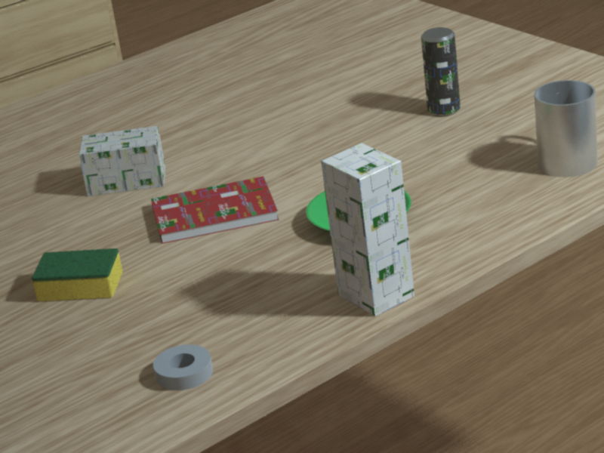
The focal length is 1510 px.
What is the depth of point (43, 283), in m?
2.035
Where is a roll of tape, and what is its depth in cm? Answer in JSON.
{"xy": [183, 375], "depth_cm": 181.9}
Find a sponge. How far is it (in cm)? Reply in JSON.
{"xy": [77, 275], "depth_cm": 202.4}
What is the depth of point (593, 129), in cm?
216.3
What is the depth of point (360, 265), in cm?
189.8
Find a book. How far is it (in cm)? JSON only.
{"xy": [214, 209], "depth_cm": 219.2}
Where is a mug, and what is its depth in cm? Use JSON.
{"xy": [566, 127], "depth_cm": 214.3}
